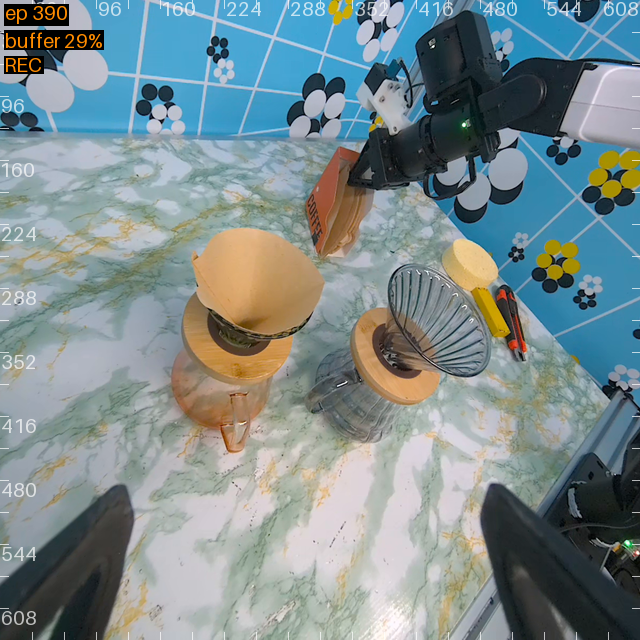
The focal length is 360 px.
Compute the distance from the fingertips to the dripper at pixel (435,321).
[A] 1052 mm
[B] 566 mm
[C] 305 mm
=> C
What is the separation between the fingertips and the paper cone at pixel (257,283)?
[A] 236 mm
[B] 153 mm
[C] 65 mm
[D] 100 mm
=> A
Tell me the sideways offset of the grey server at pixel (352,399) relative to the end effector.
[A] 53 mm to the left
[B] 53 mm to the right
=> B
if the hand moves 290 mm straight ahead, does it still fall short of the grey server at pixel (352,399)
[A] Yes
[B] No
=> B
